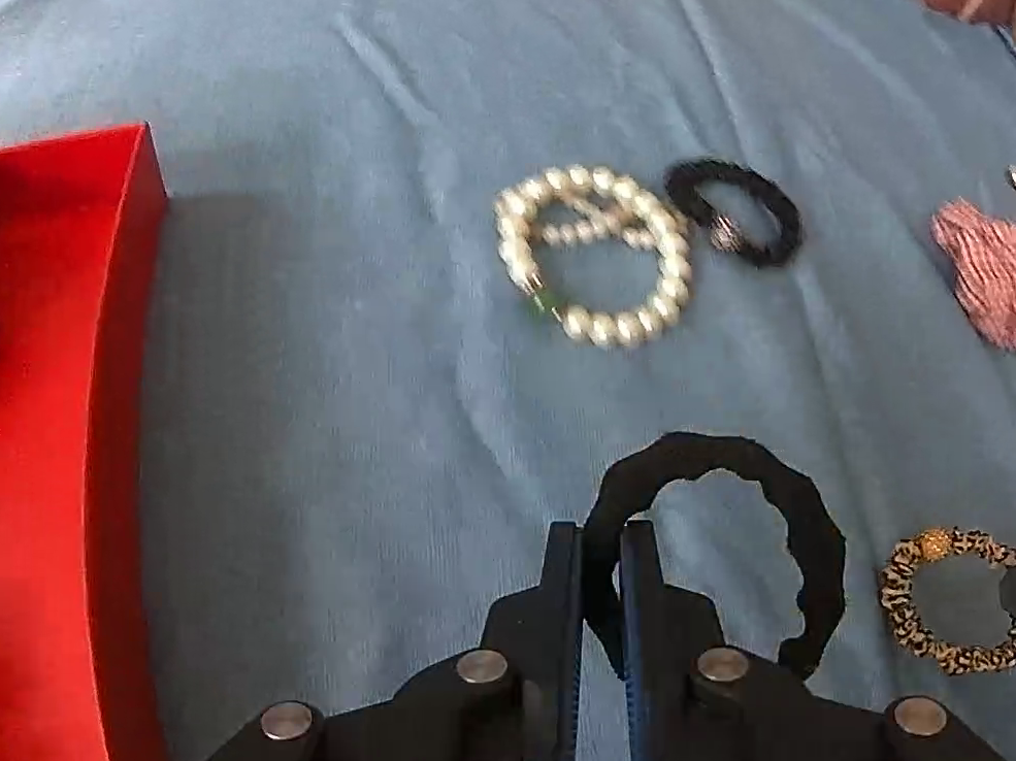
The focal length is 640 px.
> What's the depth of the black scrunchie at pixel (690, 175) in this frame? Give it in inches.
approximately 9.9 in
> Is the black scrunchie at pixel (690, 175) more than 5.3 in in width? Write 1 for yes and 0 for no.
0
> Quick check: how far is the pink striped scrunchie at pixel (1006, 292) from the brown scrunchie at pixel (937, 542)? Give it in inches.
approximately 5.5 in
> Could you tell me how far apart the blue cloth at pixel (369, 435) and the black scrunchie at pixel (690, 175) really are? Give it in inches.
approximately 6.4 in
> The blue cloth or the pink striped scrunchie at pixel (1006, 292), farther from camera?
the pink striped scrunchie
